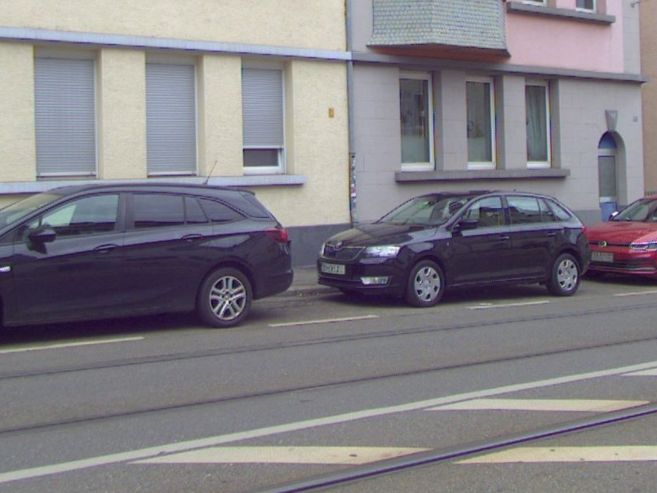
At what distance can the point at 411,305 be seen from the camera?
32.3 feet

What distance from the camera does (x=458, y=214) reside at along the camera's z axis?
10653mm

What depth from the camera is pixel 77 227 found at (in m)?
9.01

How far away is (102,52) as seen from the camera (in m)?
11.5

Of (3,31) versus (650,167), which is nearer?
(3,31)

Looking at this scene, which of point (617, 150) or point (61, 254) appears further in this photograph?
point (617, 150)

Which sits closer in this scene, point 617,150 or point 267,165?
point 267,165

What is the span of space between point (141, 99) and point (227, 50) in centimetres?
167

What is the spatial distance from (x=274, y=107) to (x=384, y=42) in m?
2.59

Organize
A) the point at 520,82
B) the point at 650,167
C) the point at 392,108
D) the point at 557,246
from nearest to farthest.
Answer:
the point at 557,246
the point at 392,108
the point at 520,82
the point at 650,167

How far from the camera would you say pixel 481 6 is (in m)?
15.3

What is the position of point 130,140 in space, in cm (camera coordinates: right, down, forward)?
(-300, -153, 1186)

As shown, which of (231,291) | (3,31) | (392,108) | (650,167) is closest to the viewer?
(231,291)

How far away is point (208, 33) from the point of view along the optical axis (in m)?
12.5

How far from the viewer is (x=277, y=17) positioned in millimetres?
13284

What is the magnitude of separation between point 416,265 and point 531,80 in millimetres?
9073

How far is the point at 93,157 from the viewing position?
38.7 feet

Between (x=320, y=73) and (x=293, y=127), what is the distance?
1.09 m

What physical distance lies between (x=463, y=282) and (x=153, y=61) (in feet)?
18.8

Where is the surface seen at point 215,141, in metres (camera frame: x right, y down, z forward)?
(-1.84, -1.61, 12.71)

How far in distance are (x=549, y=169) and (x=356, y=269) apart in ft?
28.6

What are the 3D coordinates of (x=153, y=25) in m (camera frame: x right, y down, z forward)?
(-2.70, -3.26, 11.94)

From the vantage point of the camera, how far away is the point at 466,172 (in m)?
16.0
